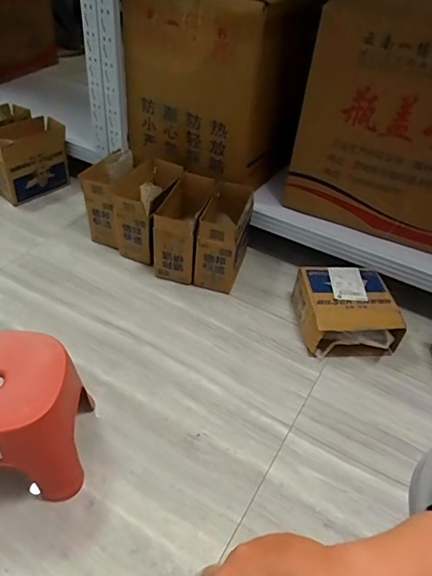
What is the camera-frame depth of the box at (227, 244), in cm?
116.3
